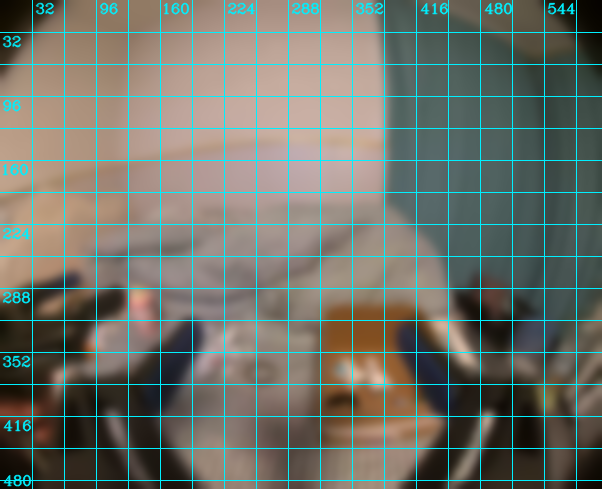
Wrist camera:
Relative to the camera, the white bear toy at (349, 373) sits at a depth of 439 millimeters.
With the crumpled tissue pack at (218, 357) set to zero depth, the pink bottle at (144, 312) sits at 78 millimeters.
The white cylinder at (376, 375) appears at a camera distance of 424 millimeters.
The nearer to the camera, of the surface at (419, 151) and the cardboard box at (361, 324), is the cardboard box at (361, 324).
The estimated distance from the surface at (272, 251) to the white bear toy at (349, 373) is 356 millimeters.
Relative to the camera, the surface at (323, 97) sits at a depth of 1151 millimeters.
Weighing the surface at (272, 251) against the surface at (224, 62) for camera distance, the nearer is the surface at (272, 251).
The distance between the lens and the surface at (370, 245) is 630 millimeters.
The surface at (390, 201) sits 1376 millimeters from the camera.
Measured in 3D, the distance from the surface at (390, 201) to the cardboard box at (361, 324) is 1081 millimeters.
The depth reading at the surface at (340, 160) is 1285 millimeters.
